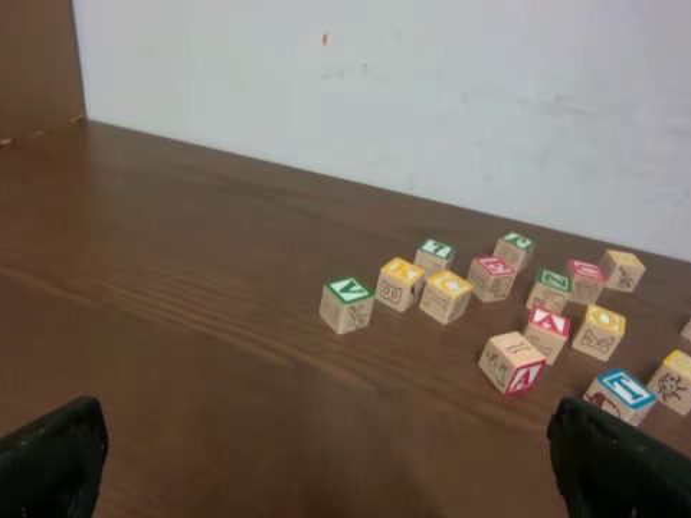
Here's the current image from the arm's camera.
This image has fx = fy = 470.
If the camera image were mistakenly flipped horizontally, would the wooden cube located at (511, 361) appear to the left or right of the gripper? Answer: Left
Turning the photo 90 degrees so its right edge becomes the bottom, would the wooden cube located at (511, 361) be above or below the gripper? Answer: Below
